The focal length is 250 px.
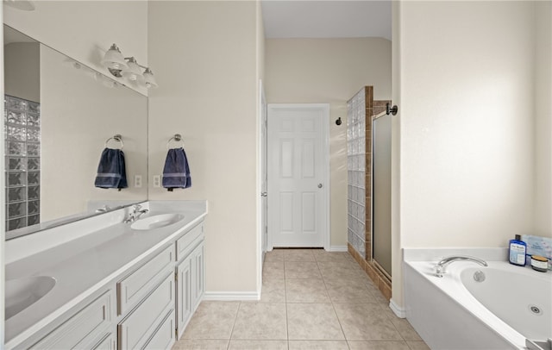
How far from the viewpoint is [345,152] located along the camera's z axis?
136 inches

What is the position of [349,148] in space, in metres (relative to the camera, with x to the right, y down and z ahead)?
(0.99, -0.35, 3.36)

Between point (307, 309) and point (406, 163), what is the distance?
4.75ft

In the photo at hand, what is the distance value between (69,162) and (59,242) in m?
0.44

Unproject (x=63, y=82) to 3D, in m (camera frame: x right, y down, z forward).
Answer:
(-1.19, -0.52, 1.40)

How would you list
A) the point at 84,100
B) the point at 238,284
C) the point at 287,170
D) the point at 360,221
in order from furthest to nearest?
the point at 287,170 → the point at 360,221 → the point at 238,284 → the point at 84,100

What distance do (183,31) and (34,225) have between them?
6.05ft

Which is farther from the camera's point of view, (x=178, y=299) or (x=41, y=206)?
(x=178, y=299)

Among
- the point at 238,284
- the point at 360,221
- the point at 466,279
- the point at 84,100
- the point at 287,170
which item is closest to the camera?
the point at 84,100

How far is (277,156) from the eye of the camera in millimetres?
3533

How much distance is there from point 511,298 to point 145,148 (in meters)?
3.03

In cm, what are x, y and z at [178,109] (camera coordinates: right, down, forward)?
(-86, -58, 221)

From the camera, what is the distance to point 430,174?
198cm

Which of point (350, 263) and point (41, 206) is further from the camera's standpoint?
point (350, 263)

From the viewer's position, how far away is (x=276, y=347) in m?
1.66

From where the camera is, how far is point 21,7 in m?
1.17

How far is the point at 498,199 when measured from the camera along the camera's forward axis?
6.53 feet

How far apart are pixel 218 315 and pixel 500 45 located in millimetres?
3122

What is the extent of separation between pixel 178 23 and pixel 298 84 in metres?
1.74

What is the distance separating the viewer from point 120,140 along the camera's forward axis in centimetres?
188

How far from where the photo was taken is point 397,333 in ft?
5.91

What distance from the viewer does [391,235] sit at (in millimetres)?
2223

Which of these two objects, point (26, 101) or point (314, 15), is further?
point (314, 15)
